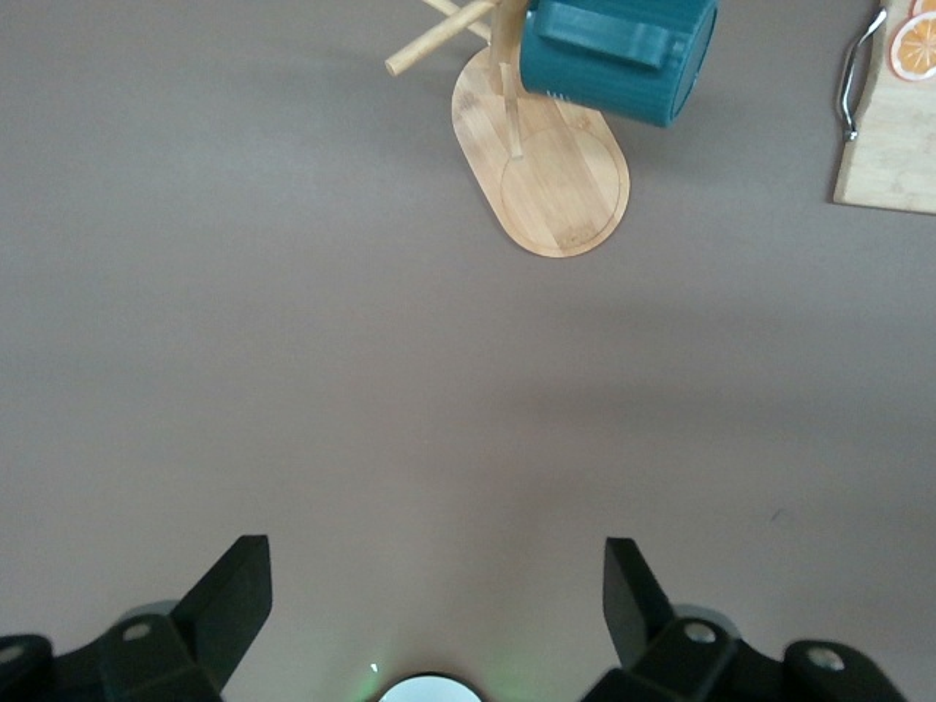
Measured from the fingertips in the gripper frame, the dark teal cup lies 9.3 cm to the right, 21.2 cm up and 16.2 cm forward.
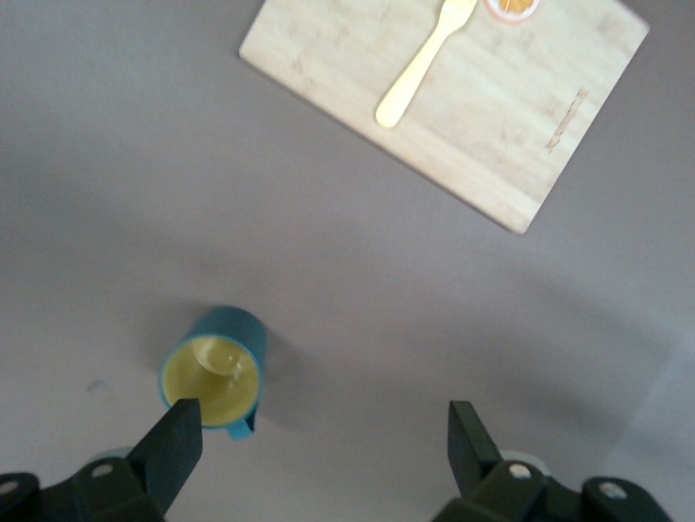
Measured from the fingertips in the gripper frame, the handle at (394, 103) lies 5.1 cm to the right, 19.2 cm up and 24.6 cm forward.
